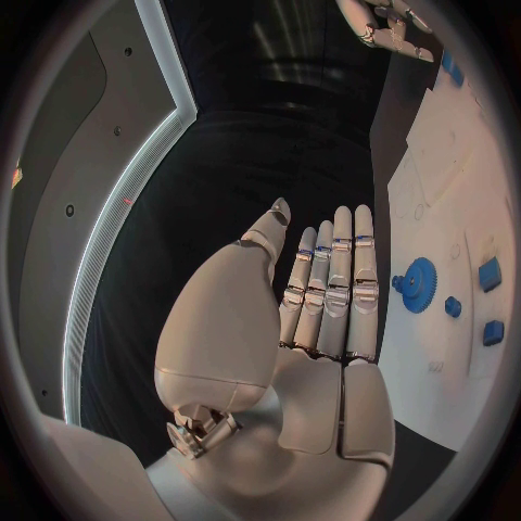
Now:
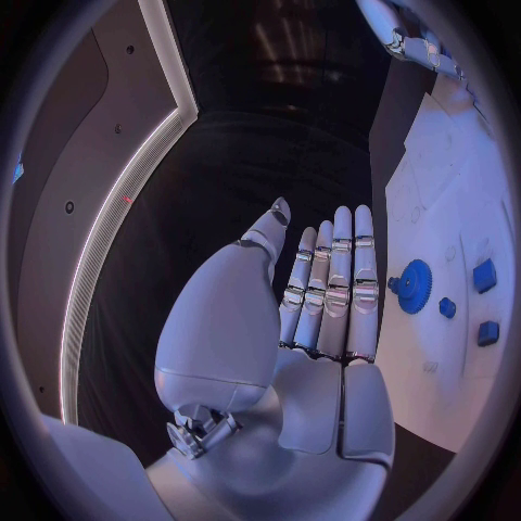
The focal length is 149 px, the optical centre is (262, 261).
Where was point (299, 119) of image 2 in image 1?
[298, 118]
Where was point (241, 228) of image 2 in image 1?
[241, 228]
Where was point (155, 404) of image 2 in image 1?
[156, 404]
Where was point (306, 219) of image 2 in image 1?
[309, 219]
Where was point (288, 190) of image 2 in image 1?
[288, 190]
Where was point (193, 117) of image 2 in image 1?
[192, 118]
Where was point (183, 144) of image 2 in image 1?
[183, 145]
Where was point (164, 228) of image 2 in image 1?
[164, 229]
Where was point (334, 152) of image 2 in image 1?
[335, 150]
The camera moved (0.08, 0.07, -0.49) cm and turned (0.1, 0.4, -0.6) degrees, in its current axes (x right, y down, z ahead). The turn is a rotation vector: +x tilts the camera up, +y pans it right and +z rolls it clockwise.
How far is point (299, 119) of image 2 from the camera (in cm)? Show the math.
Same point in image 1: (298, 118)
Lens distortion: too large to triangulate
Estimated depth ≈ 94.2 cm
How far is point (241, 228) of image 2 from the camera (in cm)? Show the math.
Same point in image 1: (241, 228)
Lens distortion: too large to triangulate
Estimated depth ≈ 73.4 cm
